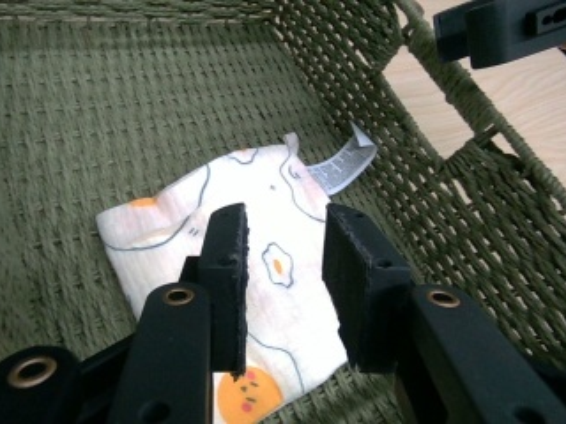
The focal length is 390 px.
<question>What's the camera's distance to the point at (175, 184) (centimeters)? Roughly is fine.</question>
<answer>Roughly 23 cm</answer>
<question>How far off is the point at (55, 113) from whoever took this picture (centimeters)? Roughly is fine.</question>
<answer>Roughly 25 cm</answer>
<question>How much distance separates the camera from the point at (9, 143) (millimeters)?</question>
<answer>Roughly 232 mm</answer>
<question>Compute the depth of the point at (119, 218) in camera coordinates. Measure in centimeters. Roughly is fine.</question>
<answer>Roughly 22 cm</answer>
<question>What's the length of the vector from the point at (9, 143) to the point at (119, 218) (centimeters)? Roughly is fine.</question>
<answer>Roughly 9 cm</answer>
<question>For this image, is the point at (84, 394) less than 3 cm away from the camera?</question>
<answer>Nope</answer>
